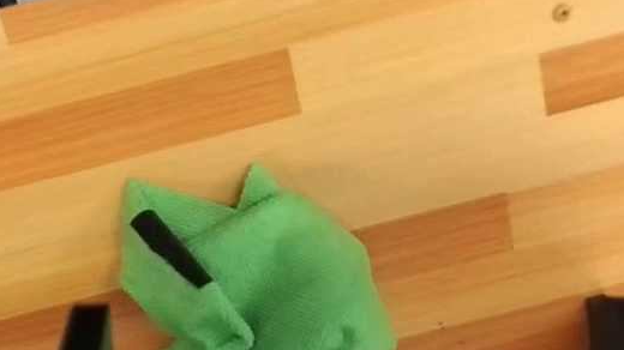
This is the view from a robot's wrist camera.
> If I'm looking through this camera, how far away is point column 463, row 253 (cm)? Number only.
42.2
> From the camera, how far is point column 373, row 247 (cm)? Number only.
41.3
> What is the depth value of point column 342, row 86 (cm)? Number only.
39.8
